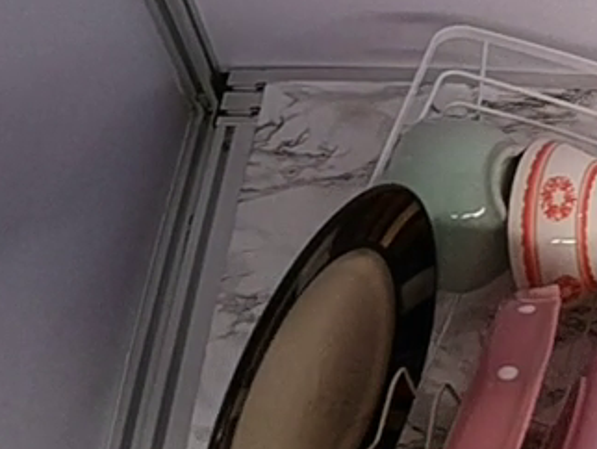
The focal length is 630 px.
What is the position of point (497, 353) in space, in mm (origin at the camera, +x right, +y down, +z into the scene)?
(76, 50, 229)

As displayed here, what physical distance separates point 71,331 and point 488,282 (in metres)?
0.291

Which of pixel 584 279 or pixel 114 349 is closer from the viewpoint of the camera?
pixel 584 279

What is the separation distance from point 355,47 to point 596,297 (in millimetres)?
299

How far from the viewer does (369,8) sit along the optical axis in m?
0.505

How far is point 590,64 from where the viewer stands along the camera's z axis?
0.501 meters

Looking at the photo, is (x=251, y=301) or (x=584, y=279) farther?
(x=251, y=301)

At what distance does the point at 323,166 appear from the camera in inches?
20.06

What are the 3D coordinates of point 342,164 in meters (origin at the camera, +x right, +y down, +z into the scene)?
(0.035, -0.049, 0.508)

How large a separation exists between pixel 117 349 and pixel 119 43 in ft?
0.806

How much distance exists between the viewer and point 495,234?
0.357 m

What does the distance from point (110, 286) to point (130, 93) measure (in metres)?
0.155

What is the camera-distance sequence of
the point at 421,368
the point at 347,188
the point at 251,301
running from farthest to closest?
the point at 347,188 > the point at 251,301 > the point at 421,368

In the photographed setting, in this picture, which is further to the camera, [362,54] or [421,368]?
[362,54]

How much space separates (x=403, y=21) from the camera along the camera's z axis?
20.15 inches

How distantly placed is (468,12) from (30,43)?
0.344 m

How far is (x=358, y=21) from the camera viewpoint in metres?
0.522

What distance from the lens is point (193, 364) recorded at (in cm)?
45.9

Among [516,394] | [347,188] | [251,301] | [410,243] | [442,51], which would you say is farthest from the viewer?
[442,51]

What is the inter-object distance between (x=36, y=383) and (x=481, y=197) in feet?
1.009

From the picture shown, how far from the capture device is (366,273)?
0.307 metres

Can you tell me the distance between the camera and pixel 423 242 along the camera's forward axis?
0.336 m

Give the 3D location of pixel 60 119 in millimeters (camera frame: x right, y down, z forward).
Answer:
(-160, -70, 395)
